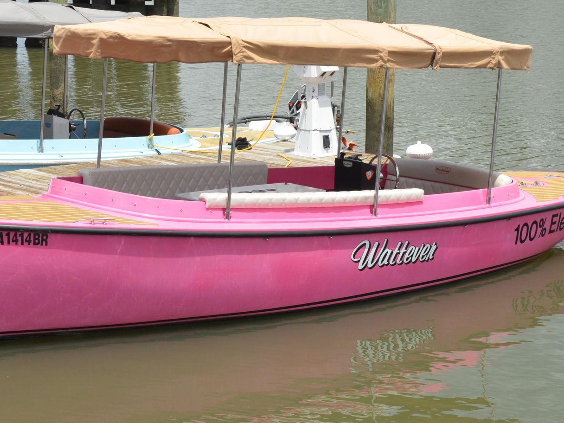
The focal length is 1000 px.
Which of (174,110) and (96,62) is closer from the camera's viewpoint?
(174,110)

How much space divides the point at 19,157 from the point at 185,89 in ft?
35.8

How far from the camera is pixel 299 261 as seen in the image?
8.21 m

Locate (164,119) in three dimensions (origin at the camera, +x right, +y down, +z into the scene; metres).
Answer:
(-2.16, -1.69, 18.38)

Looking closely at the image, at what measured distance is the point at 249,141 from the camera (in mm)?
13057

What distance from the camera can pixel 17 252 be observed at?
7140mm

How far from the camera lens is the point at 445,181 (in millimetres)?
10003

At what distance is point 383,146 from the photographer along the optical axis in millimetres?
12316

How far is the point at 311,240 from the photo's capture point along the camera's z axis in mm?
8156

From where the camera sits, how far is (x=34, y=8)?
11.2 meters

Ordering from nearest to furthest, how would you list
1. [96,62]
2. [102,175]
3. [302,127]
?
[102,175]
[302,127]
[96,62]

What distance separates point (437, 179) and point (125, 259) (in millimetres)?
3823

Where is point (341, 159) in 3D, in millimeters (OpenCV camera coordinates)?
(555, -487, 9431)

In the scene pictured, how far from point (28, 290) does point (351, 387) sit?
2.50 m

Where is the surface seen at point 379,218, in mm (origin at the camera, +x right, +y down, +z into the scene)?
(829, 57, 8553)

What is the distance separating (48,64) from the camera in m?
20.2

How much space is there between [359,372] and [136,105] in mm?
12985

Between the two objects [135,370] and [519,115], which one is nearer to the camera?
[135,370]

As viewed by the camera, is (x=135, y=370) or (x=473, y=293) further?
(x=473, y=293)

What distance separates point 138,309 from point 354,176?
2.60m

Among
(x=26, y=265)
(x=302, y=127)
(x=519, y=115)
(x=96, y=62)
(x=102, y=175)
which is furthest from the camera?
(x=96, y=62)

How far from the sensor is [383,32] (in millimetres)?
8596

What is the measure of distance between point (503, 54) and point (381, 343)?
2757mm
